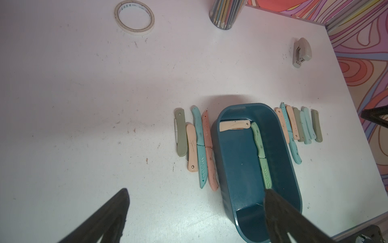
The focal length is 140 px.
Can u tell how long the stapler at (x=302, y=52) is 8.7cm
